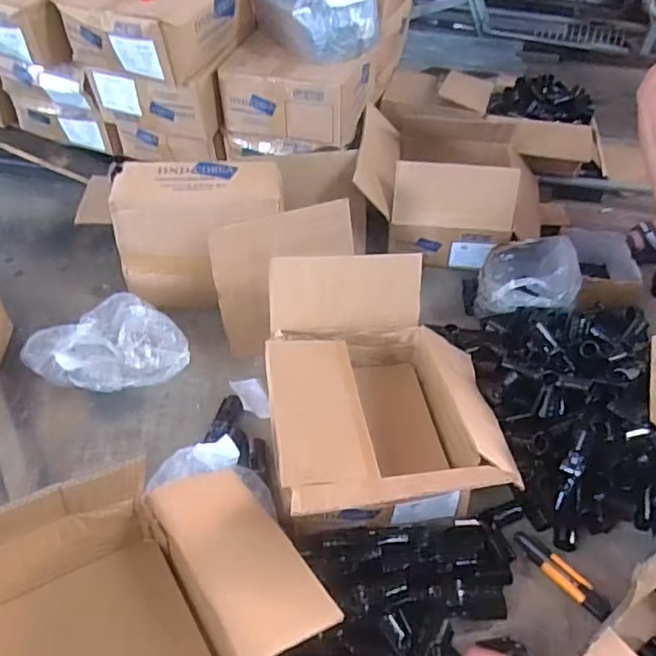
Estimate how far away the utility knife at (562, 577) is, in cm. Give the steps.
Edge pixels: (514, 534), (610, 614)
Physical size across the view ≈ 17.7 cm
Size in pixels = √((610 − 514)² + (614 − 534)²) = 125 px
Focal length ≈ 590 px
Distance = focal length × physical size ÷ size in pixels = 590 × 17.7 ÷ 125 = 83.5 cm
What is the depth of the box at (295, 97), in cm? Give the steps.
Edge pixels: (218, 84), (373, 84)
Physical size across the view ≈ 34.6 cm
Size in pixels = 373 − 218 = 155 px
Distance = focal length × physical size ÷ size in pixels = 590 × 34.6 ÷ 155 = 131.7 cm
